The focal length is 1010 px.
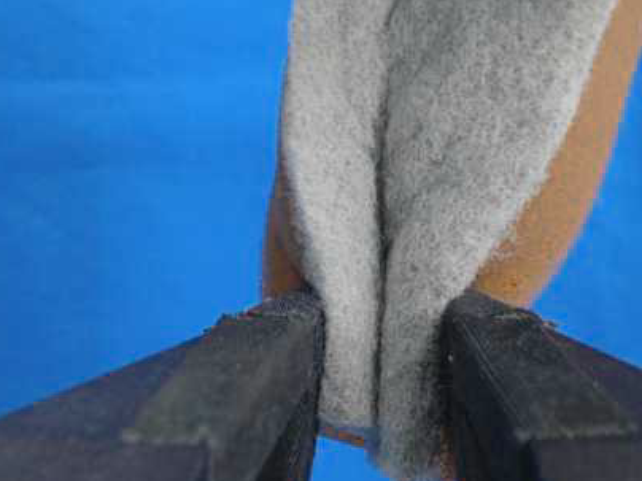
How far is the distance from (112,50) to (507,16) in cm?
20.4

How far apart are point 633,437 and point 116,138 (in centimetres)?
24.4

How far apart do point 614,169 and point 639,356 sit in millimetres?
55

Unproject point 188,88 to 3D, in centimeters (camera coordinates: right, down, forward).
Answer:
(-4.0, -4.6, 30.8)

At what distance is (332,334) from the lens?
0.15m

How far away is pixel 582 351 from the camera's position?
11.7 cm

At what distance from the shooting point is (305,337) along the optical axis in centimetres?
12.9

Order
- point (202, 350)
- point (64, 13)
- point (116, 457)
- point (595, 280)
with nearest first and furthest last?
point (116, 457) → point (202, 350) → point (595, 280) → point (64, 13)

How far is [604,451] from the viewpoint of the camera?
3.11 inches

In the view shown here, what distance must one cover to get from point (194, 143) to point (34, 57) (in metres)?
0.06

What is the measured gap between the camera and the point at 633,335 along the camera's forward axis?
0.924ft

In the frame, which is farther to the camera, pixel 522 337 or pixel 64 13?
pixel 64 13

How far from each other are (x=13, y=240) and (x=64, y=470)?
0.24m

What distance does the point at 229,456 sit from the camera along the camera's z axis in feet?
0.28

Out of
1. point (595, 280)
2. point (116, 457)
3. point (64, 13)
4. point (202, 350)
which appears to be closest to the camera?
point (116, 457)

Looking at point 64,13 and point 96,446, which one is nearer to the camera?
point 96,446

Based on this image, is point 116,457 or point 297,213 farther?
point 297,213

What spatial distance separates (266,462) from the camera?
0.10m

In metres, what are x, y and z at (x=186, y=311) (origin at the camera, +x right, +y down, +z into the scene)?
(-0.039, 0.021, 0.295)

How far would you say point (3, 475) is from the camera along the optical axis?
7.9cm

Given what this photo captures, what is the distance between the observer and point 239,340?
11.5cm

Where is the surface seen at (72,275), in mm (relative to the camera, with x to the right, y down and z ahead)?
(-73, 10, 300)
